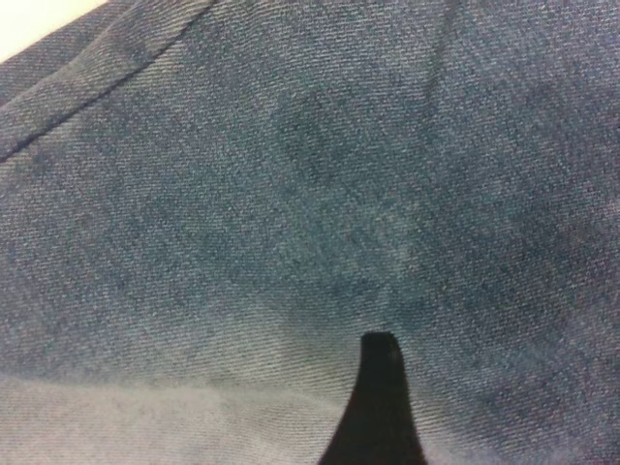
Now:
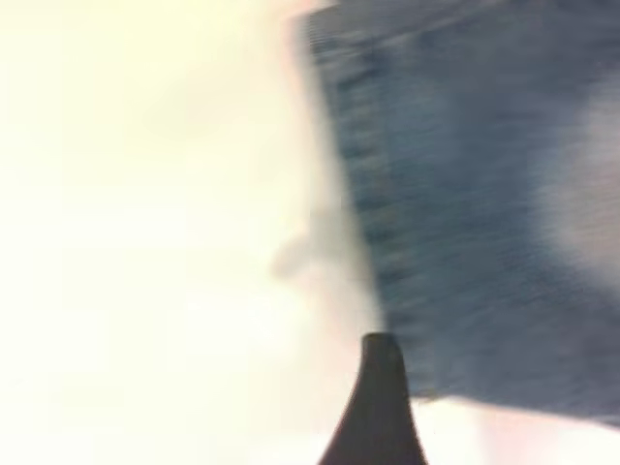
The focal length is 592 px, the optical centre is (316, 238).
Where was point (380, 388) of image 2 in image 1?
on the gripper
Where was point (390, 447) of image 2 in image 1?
on the gripper
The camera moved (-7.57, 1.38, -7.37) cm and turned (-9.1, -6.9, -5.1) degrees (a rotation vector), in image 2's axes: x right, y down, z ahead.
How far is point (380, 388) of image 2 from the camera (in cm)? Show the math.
Match in image 1: it moves with the camera, so can't triangulate
Estimated depth ≈ 10.2 cm
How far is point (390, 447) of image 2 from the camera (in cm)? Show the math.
Match in image 1: it moves with the camera, so can't triangulate
Estimated depth ≈ 8.6 cm
